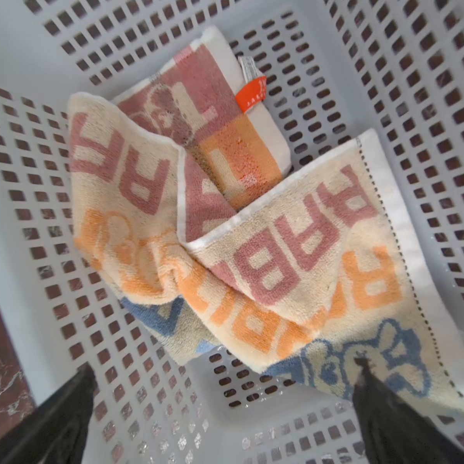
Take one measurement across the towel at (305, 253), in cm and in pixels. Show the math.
Actual size ≈ 14.6 cm
Opposite edges: (290, 376), (317, 158)
Apparent size = sqrt((317 - 290)^2 + (376 - 158)^2) = 220 px
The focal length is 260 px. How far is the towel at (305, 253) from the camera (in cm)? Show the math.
Distance = focal length * actual size / apparent size = 260 * 14.6 / 220 = 17.3 cm
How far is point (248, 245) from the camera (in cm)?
17.4
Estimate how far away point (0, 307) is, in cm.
12.3
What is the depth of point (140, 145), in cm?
20.3
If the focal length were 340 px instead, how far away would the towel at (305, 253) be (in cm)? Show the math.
Distance = focal length * actual size / apparent size = 340 * 14.6 / 220 = 22.6 cm
